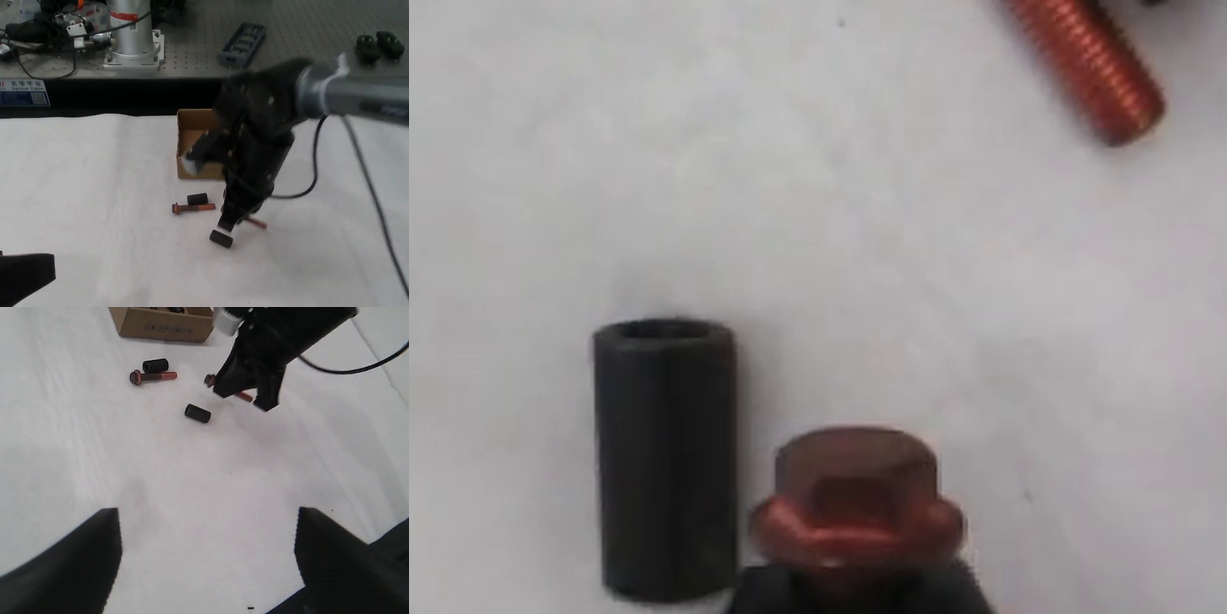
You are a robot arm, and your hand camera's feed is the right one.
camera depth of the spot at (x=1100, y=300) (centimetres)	14.8
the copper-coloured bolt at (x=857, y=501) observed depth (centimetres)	9.7
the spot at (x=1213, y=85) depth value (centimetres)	14.0
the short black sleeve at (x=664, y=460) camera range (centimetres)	13.9
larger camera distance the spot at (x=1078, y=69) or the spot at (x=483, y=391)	spot at (x=483, y=391)
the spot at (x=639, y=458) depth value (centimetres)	14.0
